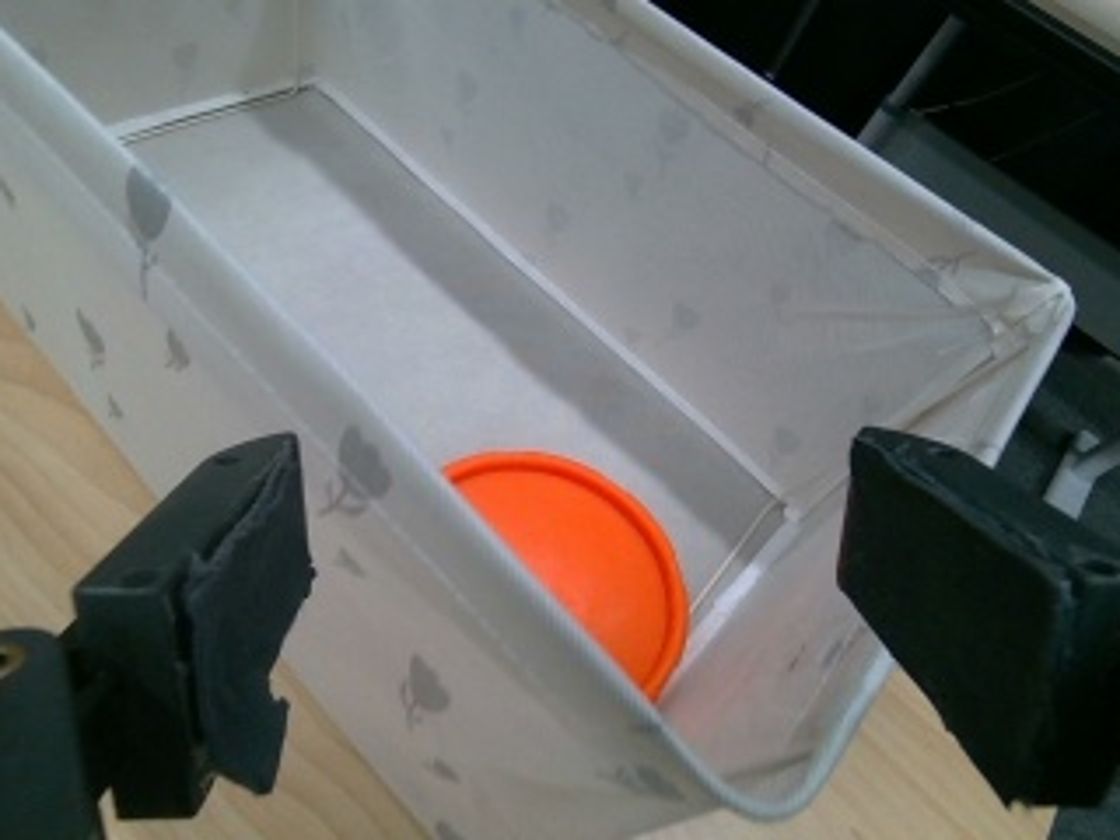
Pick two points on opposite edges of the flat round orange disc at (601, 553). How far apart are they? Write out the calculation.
Physical size ≈ 12.6 cm
Edges: (508, 452), (683, 643)
Size in pixels = √((683 - 508)² + (643 - 452)²) = 259 px
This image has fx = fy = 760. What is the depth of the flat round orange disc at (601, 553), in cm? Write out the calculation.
Distance = focal length · physical size / size in pixels = 760 · 12.6 / 259 = 37.0 cm
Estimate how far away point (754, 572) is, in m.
0.41
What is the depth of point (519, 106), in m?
0.46
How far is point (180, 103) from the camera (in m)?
0.50
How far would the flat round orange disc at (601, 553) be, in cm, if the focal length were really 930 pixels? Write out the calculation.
Distance = focal length · physical size / size in pixels = 930 · 12.6 / 259 = 45.2 cm
